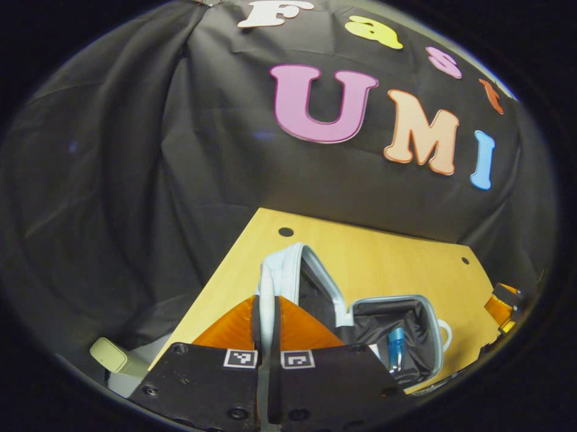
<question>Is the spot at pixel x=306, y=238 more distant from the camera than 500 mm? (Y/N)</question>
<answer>Y</answer>
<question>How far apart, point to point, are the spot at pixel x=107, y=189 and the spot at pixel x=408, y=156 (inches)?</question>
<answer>~38.0 in</answer>
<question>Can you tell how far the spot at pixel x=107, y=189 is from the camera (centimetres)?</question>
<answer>~38.5 cm</answer>
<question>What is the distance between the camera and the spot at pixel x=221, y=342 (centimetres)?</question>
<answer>~6.9 cm</answer>
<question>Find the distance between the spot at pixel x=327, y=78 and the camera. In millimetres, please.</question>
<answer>~427 mm</answer>
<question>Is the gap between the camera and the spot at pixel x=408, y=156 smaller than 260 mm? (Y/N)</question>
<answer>N</answer>
